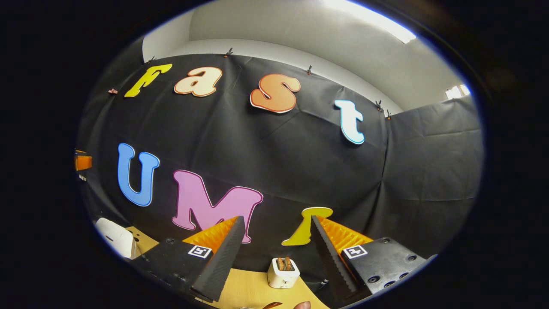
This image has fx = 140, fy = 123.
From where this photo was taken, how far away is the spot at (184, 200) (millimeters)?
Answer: 466
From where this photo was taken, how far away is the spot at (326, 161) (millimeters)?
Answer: 566
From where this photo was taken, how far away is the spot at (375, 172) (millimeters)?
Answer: 595
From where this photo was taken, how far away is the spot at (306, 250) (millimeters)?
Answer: 567
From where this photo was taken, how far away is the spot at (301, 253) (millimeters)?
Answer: 565
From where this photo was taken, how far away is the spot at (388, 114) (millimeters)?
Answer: 708
